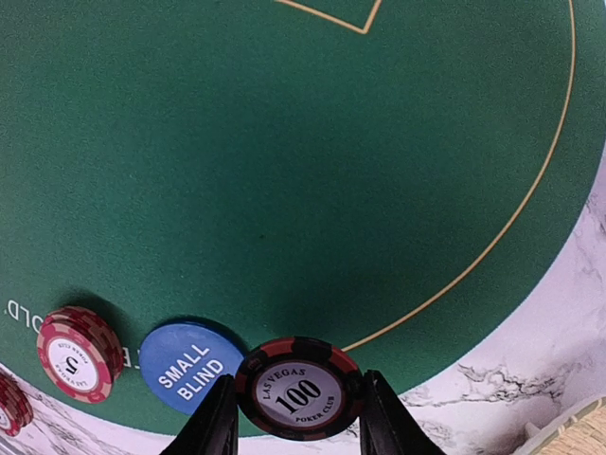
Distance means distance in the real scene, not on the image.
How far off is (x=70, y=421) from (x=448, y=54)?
0.860ft

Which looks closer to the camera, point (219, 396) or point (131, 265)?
point (219, 396)

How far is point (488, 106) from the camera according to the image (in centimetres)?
10.7

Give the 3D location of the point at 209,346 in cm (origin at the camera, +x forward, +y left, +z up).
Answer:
(11.8, 3.3, -4.7)

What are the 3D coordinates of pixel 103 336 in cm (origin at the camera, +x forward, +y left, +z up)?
(11.2, 7.8, -4.5)

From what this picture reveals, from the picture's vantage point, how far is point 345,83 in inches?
4.16

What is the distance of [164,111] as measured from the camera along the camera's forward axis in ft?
0.35

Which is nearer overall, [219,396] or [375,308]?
[219,396]

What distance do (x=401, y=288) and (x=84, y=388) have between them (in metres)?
0.14

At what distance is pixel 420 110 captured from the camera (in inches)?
4.23

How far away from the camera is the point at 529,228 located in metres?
0.12

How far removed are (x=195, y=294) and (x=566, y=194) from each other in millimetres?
168

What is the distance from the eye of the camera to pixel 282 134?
10.8 centimetres

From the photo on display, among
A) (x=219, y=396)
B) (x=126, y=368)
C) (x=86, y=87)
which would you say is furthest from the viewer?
(x=126, y=368)

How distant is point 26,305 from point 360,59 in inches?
7.23

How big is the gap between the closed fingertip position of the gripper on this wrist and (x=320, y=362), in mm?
20

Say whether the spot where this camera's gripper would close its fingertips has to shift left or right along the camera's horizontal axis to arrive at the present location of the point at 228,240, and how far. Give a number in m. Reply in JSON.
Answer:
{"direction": "left", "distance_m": 0.025}

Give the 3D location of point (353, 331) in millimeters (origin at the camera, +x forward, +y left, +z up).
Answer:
(122, -23, -41)

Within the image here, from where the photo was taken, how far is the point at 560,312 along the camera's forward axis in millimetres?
127

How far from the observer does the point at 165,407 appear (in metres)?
0.13

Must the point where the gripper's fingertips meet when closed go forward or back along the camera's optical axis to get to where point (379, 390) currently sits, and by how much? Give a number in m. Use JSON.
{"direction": "back", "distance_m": 0.019}

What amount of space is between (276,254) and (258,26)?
0.271 feet

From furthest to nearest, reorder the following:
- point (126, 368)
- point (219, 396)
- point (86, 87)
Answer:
point (126, 368)
point (86, 87)
point (219, 396)

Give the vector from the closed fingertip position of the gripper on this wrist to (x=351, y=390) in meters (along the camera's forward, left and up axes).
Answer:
(-0.012, -0.014, 0.007)

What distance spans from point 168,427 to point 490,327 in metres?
0.16

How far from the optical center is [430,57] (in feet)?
0.34
